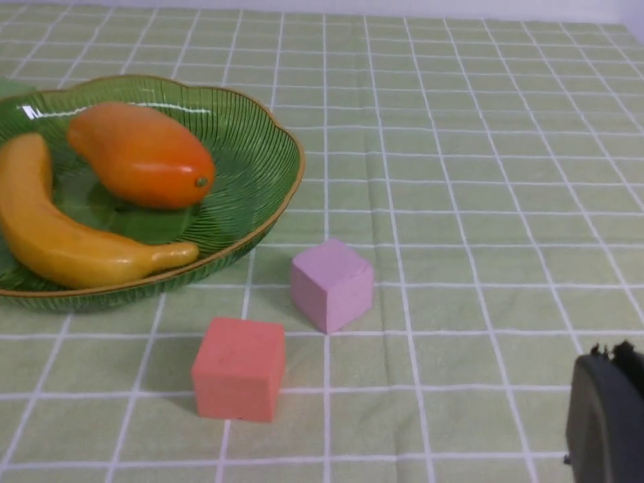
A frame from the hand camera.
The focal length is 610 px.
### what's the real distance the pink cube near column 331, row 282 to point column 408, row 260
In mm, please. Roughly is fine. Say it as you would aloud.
ninety-one millimetres

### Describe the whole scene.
A green surface marked with pale lines holds a green dish with a brown rim, containing a yellow banana and an orange-red fruit. Two small blocks, one red and one pinkish purple, sit near the dish. Part of a dark gripper shows at the lower right edge.

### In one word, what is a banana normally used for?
Eating

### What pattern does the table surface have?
A grid of pale lines

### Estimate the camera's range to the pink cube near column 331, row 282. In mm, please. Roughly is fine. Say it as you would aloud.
three hundred thirty-nine millimetres

